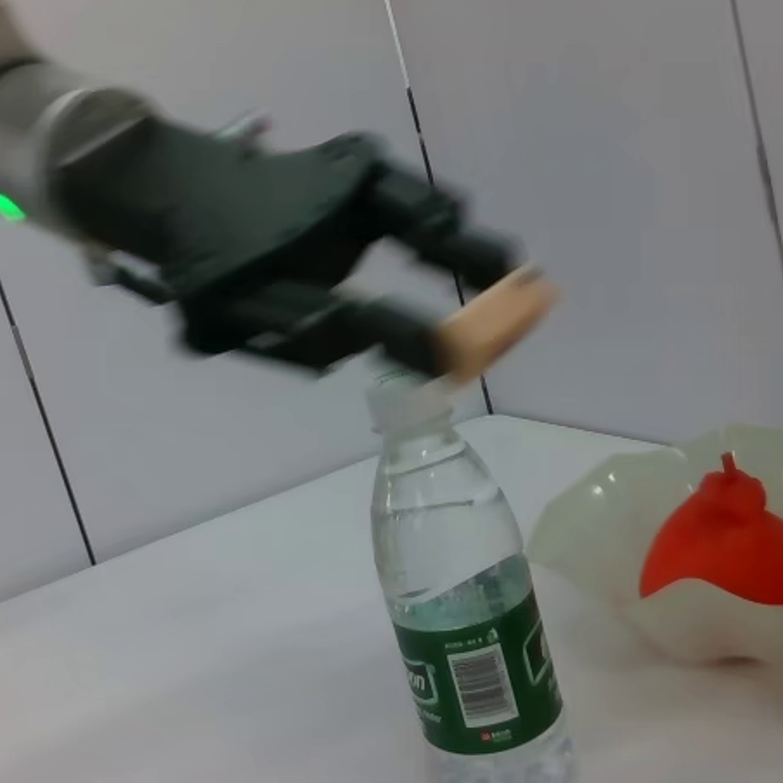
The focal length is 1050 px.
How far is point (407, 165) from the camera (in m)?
0.986
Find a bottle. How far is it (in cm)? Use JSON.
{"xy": [449, 544], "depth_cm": 40.7}
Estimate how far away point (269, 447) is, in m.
0.957
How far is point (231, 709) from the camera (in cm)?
57.3
